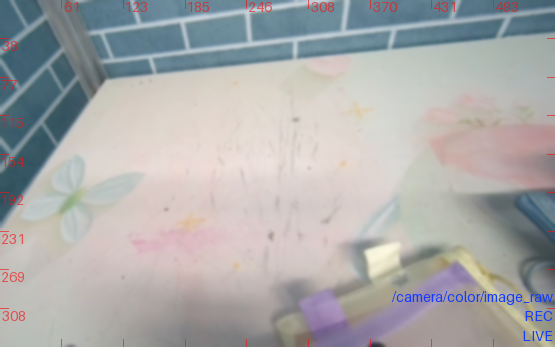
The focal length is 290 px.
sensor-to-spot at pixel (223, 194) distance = 0.241 meters.
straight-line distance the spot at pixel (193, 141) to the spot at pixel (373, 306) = 0.207 meters.
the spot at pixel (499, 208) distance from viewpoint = 0.232 meters.
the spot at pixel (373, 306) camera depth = 0.182 meters.
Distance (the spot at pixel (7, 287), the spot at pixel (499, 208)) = 0.363 meters.
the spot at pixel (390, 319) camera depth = 0.177 meters.
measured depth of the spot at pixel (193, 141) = 0.289 meters.
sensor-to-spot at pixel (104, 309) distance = 0.175 meters.
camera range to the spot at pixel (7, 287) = 0.182 meters.
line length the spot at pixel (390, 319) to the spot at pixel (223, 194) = 0.141 meters.
